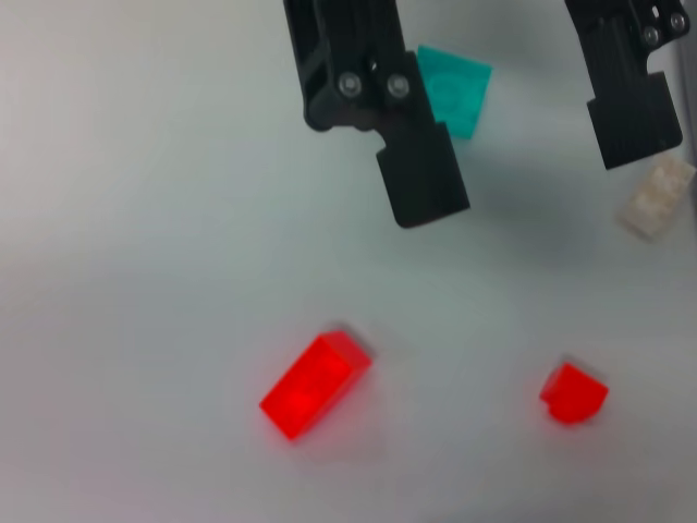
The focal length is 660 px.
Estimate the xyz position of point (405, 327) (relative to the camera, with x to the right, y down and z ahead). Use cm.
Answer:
(1.8, 2.2, 23.1)

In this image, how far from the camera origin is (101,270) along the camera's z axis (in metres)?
0.233

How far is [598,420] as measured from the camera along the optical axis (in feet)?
0.730

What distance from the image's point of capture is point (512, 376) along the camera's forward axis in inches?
8.92

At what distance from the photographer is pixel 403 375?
0.224 metres

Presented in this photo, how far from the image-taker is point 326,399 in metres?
0.203

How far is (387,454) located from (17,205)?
159 millimetres

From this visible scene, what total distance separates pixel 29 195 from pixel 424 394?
160 millimetres

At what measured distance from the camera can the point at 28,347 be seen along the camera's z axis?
0.721 ft

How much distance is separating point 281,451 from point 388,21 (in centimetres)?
13.4

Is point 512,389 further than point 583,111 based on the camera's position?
No

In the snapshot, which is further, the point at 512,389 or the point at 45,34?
the point at 45,34

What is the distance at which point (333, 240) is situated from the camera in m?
0.244

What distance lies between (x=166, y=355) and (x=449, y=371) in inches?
3.77

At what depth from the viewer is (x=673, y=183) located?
0.829 ft

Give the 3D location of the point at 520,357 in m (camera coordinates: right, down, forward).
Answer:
(0.057, 0.032, 0.229)

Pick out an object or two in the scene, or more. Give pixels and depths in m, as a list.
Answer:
- teal block (456, 89): 0.261 m
- white block (656, 206): 0.248 m
- larger red block (317, 384): 0.204 m

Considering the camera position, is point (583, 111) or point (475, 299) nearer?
point (475, 299)
